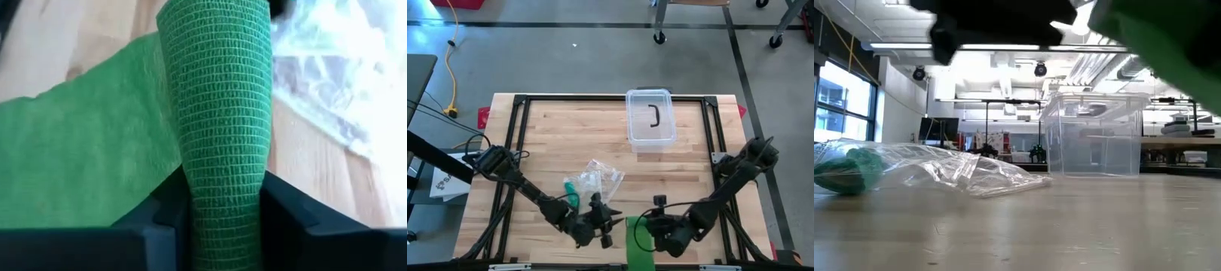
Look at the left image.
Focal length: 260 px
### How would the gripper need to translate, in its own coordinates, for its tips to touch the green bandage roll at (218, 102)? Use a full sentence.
For the jaws to reach the green bandage roll at (218, 102), they need to travel 0.4 centimetres to the left, 3.5 centimetres up and 1.9 centimetres back.

